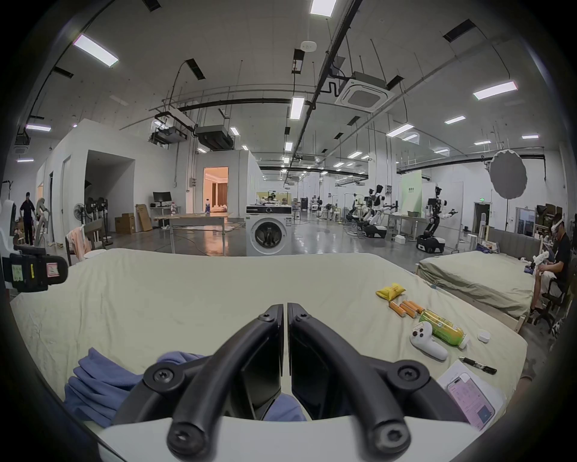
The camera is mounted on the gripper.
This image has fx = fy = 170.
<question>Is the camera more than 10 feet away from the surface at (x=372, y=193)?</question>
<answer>yes</answer>
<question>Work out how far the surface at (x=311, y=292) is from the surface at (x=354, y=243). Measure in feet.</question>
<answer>about 12.2 feet</answer>
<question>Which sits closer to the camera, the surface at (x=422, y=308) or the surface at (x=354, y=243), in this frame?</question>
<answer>the surface at (x=422, y=308)</answer>
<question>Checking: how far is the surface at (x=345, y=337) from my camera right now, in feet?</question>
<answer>about 1.2 feet</answer>
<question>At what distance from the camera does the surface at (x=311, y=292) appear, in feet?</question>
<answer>about 2.0 feet</answer>
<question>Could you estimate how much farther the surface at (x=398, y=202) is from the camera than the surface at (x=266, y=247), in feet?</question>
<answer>about 13.0 feet</answer>
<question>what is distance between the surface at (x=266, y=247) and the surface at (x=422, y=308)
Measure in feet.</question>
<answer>about 6.5 feet</answer>
